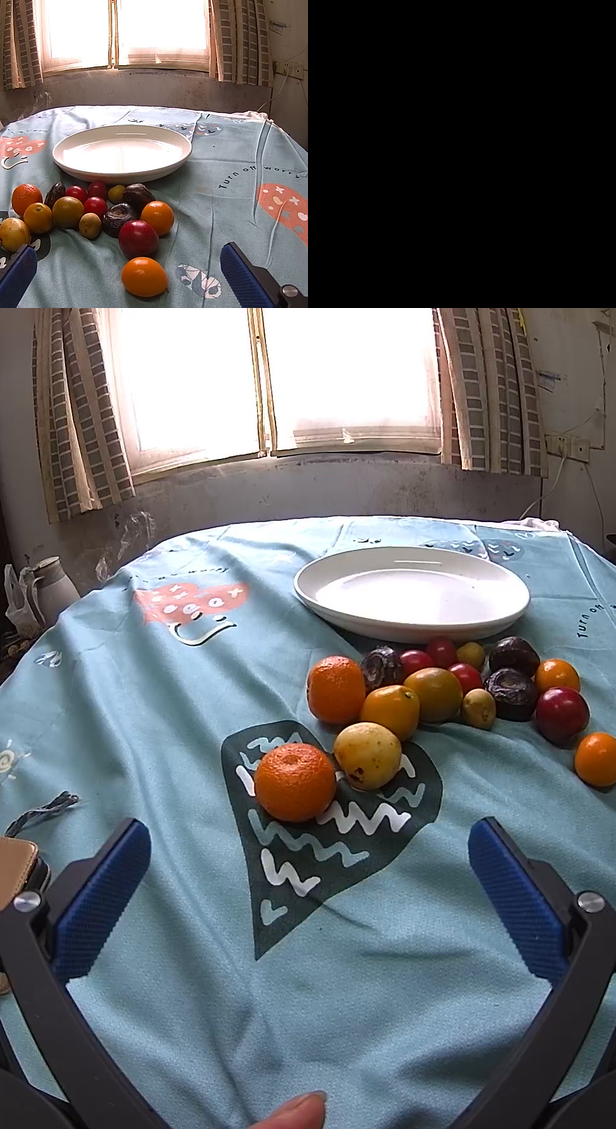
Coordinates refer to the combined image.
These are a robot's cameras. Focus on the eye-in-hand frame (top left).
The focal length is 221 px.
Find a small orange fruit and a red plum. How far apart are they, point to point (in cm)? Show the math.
Small orange fruit: at (144, 276), depth ≈ 17.0 cm
Red plum: at (138, 238), depth ≈ 20.5 cm
Difference in the image plane ≈ 2.5 cm
Depth difference = 20.5 − 17.0 = 3.5 cm
Distance = √(difference in the image plane² + depth difference²) = √(2.5² + 3.5²) = 4.3 cm
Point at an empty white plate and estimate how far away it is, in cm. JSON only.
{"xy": [122, 151], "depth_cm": 44.1}
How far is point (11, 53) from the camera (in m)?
0.989
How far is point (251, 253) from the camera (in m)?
0.200
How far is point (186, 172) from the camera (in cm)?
36.1
